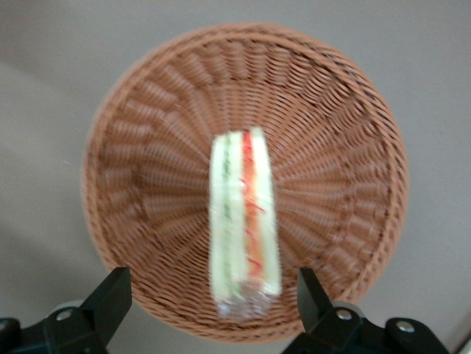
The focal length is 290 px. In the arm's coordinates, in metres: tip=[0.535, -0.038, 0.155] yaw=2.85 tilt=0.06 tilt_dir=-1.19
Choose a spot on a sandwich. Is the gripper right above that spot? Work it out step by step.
Sandwich: pixel (244, 220)
Spot straight below the gripper: (222, 245)
Gap right in the picture ≈ 0.016 m
Gap up in the picture ≈ 0.015 m
Picture right, in the arm's axes = (cos(yaw), sin(yaw)) = (cos(2.85), sin(2.85)) = (-0.958, 0.287)
Picture up, in the arm's axes = (-sin(yaw), cos(yaw)) = (-0.287, -0.958)
Move = gap right * picture right + gap up * picture up = 0.016 * (-0.958, 0.287) + 0.015 * (-0.287, -0.958) = (-0.020, -0.010) m
Goal = tip + move = (0.535, -0.038) + (-0.020, -0.010) = (0.515, -0.048) m
Distance to move = sqrt((-0.020)^2 + (-0.010)^2) = 0.022 m
Lined up (within 0.02 m)? 0.022 >= 0.02, so no
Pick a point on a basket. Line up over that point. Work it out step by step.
Basket: pixel (147, 147)
Spot straight below the gripper: (222, 245)
Gap right in the picture ≈ -0.085 m
Gap up in the picture ≈ 0.072 m
Picture right, in the arm's axes = (cos(yaw), sin(yaw)) = (cos(2.85), sin(2.85)) = (-0.958, 0.287)
Picture up, in the arm's axes = (-sin(yaw), cos(yaw)) = (-0.287, -0.958)
Move = gap right * picture right + gap up * picture up = -0.085 * (-0.958, 0.287) + 0.072 * (-0.287, -0.958) = (0.061, -0.093) m
Goal = tip + move = (0.535, -0.038) + (0.061, -0.093) = (0.596, -0.131) m
Distance to move = sqrt(0.061^2 + (-0.093)^2) = 0.111 m
Already lined up (within 0.02 m)? 0.111 >= 0.02, so no
